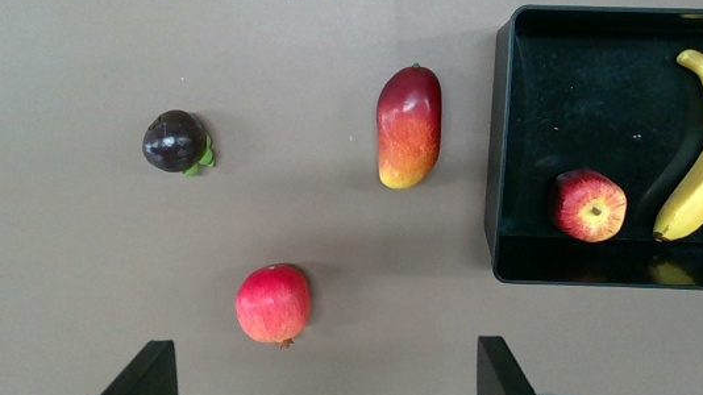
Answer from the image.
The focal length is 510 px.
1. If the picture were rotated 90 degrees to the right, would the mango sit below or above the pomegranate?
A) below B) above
A
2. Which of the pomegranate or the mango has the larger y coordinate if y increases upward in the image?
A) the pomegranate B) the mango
B
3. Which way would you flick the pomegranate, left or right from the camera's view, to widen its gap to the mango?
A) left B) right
A
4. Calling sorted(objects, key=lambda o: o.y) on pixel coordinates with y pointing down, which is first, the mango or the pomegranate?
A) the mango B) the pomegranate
A
